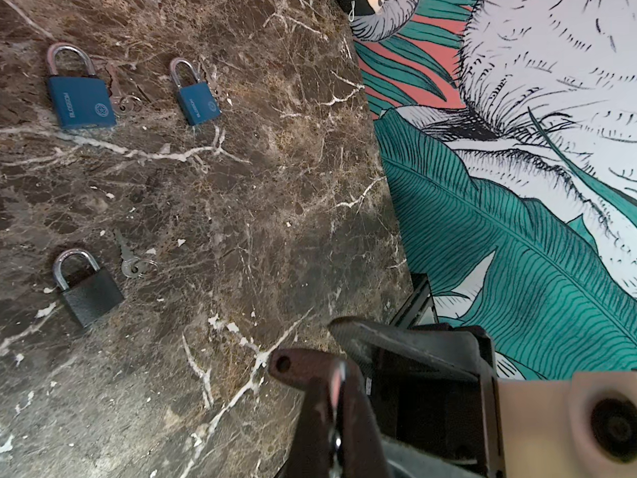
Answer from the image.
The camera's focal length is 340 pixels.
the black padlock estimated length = 5 centimeters
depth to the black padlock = 25 centimeters
